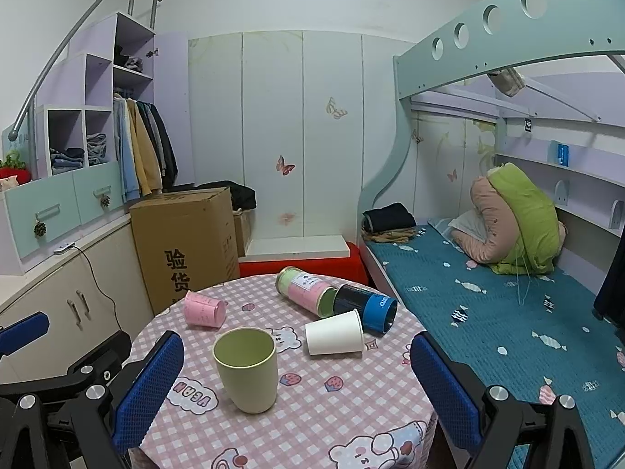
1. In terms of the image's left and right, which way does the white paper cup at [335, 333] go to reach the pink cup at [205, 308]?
left
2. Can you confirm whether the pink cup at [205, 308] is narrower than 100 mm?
yes
